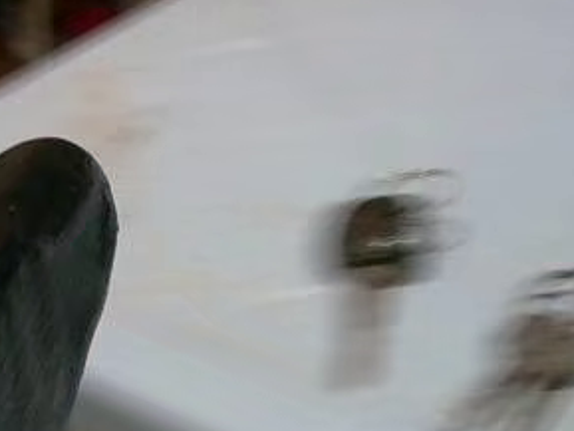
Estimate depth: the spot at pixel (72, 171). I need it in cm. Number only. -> 9
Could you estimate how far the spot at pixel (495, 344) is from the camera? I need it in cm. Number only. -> 25
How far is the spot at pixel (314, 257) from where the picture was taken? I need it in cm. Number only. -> 29
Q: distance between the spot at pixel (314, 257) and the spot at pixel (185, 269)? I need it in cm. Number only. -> 5
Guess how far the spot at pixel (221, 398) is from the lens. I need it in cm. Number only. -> 25
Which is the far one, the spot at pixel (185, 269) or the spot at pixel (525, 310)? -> spot at pixel (185, 269)
